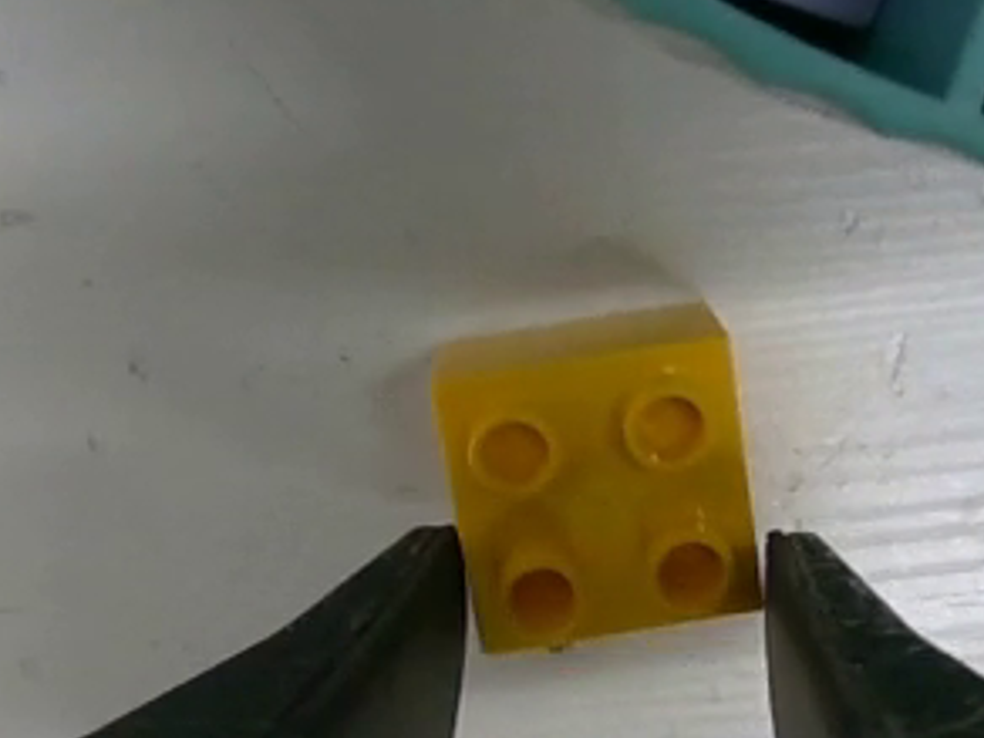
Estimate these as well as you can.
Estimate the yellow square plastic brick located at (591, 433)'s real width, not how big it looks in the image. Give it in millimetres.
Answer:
Just about 31mm.
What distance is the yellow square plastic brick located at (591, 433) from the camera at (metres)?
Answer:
I'd say 0.137m.
